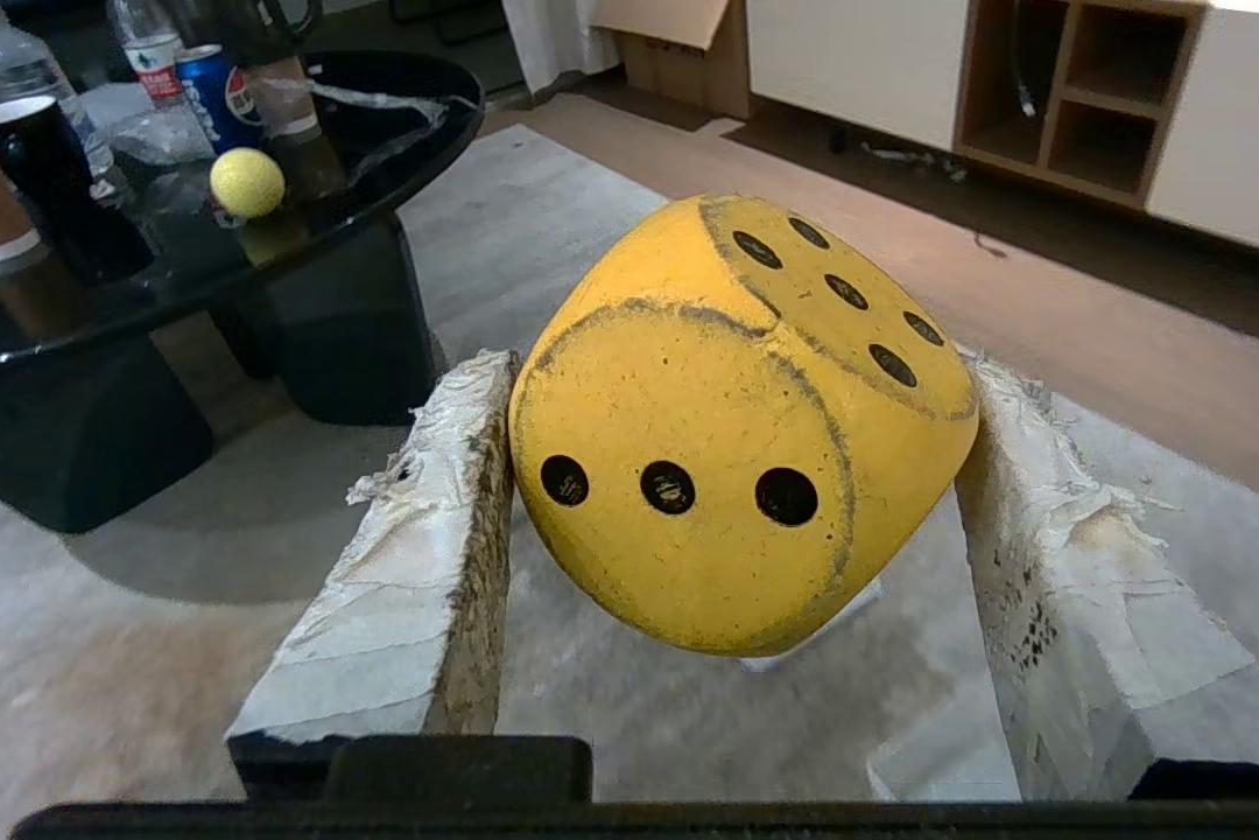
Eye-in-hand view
1. 4.8 in of clearance, enough for the fuzzy yellow-green tennis ball?
1) No
2) Yes
2) Yes
2. How far does the fuzzy yellow-green tennis ball lie from the point of view of this shot?
1) 28.2 in
2) 44.0 in
1) 28.2 in
